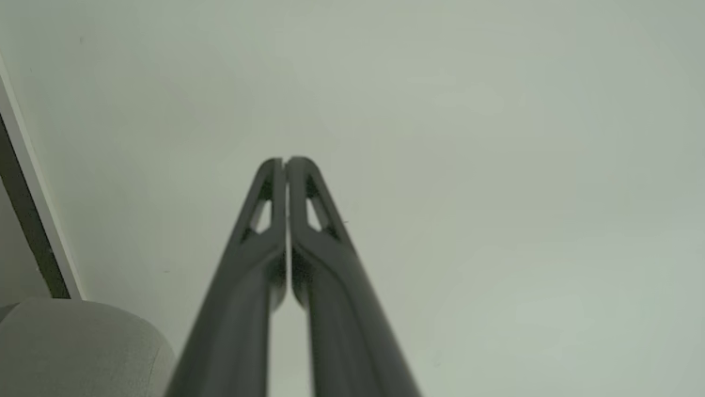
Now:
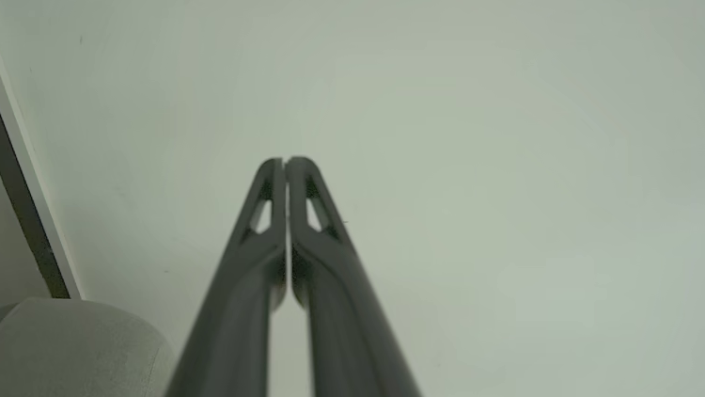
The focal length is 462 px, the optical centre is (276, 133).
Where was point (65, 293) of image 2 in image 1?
[65, 294]
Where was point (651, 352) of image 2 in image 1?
[652, 351]
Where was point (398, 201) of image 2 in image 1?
[398, 201]
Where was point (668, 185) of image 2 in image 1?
[669, 184]
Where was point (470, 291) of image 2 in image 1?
[471, 290]
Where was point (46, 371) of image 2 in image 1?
[47, 371]
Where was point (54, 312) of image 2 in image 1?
[54, 313]
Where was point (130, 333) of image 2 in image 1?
[130, 333]
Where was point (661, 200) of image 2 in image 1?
[661, 199]
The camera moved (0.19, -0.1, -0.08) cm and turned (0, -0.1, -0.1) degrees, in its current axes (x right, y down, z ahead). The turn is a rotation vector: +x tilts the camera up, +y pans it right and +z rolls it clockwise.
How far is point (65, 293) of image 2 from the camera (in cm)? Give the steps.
Same point in image 1: (65, 294)
Lens distortion: small
Without the rotation = (65, 294) rotated by (0, 0.1, 0.1) degrees = (66, 294)
Shift in x = 66 - 65 = 1 px, too small to triangulate
Estimated depth ≈ 92.3 cm
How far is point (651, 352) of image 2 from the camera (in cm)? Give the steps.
Same point in image 1: (652, 351)
Lens distortion: too large to triangulate
Estimated depth ≈ 98.5 cm
